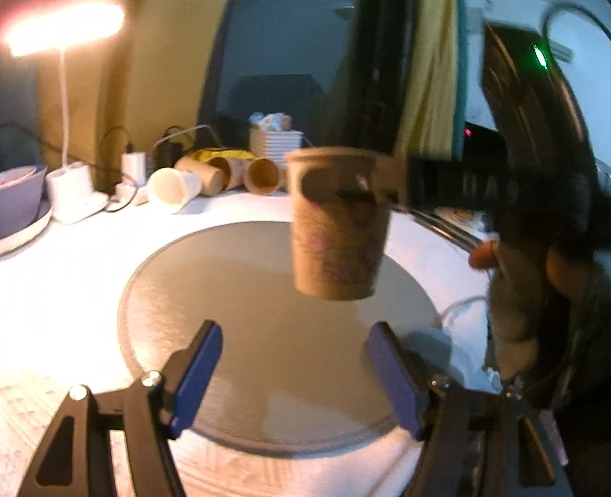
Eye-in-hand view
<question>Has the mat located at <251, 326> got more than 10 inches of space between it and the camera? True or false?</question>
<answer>false</answer>
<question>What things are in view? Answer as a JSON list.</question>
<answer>["paper cups", "round grey mat", "table", "lamp", "curtain", "cables", "bowl", "gripper fingers", "hand"]</answer>
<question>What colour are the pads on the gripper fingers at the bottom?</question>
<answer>Dark blue</answer>
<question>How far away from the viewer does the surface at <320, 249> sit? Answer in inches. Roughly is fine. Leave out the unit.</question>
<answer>6</answer>
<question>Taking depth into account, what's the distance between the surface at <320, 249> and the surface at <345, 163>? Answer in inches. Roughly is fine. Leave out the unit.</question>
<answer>2</answer>
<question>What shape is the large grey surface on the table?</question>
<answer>Round</answer>
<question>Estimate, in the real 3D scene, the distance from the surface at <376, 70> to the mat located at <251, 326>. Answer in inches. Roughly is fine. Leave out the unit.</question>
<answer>49</answer>
